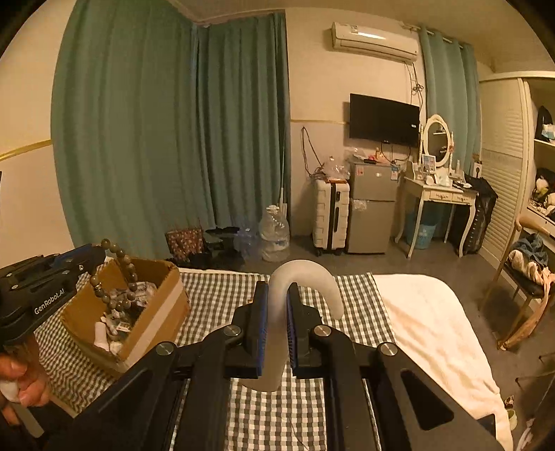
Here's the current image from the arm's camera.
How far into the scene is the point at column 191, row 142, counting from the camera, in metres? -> 1.882m
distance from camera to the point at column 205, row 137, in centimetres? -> 198.8cm
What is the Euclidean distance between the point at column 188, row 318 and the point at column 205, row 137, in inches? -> 76.4in
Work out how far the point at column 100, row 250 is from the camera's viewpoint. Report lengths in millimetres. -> 164mm
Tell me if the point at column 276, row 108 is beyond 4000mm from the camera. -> no
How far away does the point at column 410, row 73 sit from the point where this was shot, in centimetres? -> 147.8cm
